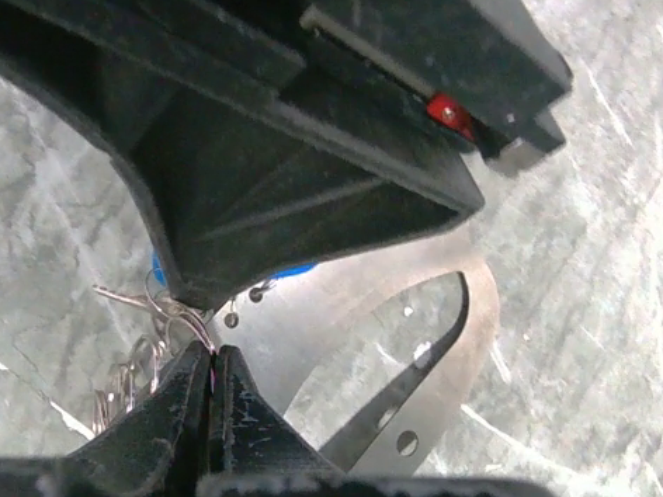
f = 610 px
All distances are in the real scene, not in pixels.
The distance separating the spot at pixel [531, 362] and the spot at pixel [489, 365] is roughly 1.6 centimetres.
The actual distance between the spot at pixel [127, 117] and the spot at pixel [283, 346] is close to 12.2 centimetres.
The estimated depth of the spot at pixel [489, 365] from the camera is 21.1 centimetres.
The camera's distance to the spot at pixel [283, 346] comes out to 19.0 centimetres.
